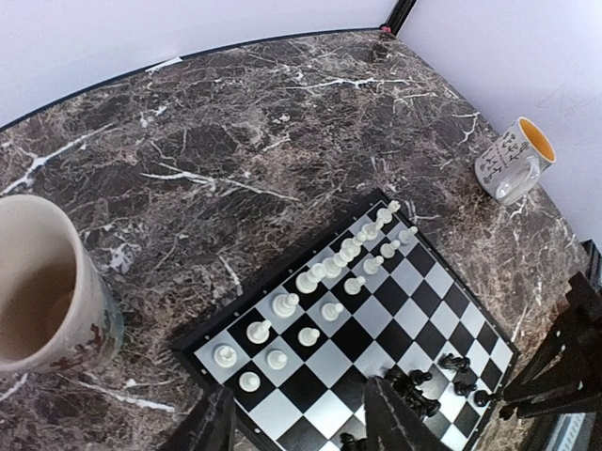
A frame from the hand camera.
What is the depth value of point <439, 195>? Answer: The depth is 41.9 cm.
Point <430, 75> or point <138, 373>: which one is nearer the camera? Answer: Point <138, 373>, by the look of it.
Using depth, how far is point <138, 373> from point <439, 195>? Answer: About 41.7 cm apart.
